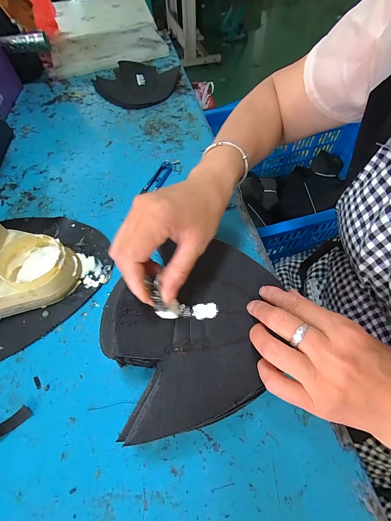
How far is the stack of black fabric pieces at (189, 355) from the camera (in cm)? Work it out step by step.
Edges: (212, 241), (210, 424)
True span ≈ 16.7 cm
Span in pixels = √((212 - 210)² + (424 - 241)²) = 183 px
Focal length ≈ 230 px
Depth = focal length · true span / span in pixels = 230 · 16.7 / 183 = 21.0 cm
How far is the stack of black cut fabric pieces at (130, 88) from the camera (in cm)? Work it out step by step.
Edges: (91, 81), (176, 88)
True span ≈ 19.8 cm
Span in pixels = √((176 - 91)² + (88 - 81)²) = 85 px
Depth = focal length · true span / span in pixels = 230 · 19.8 / 85 = 53.6 cm
